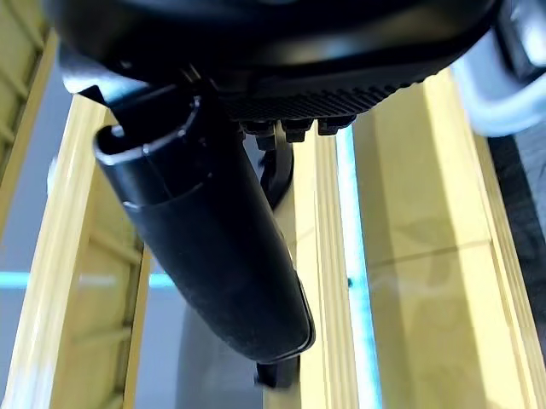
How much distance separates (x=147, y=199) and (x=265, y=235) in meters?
0.03

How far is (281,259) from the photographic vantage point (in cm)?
6.9

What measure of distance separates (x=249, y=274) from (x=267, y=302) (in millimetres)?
11

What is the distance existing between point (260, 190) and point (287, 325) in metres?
0.04

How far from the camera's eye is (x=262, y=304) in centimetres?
6.7

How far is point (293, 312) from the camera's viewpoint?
7.5cm

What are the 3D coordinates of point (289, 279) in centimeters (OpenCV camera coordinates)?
(0.5, 1.9, 7.3)

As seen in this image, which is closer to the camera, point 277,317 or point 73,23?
point 73,23

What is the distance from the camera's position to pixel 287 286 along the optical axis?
0.235 feet

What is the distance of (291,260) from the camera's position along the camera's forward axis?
7.6cm

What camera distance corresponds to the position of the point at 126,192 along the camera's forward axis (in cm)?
5.1

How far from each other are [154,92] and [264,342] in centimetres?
6.7

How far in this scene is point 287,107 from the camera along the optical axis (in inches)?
2.52

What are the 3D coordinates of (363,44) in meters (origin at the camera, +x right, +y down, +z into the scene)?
(0.016, -0.029, 0.044)

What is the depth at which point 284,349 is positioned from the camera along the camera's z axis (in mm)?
78

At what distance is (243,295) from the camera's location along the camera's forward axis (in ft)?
0.21

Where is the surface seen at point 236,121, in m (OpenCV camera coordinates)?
(-0.010, -0.026, 0.074)

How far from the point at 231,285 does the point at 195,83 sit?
45 millimetres

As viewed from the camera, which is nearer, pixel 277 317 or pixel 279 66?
pixel 279 66

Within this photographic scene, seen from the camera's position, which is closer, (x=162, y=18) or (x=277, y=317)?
(x=162, y=18)

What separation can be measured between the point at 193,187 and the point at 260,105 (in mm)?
28
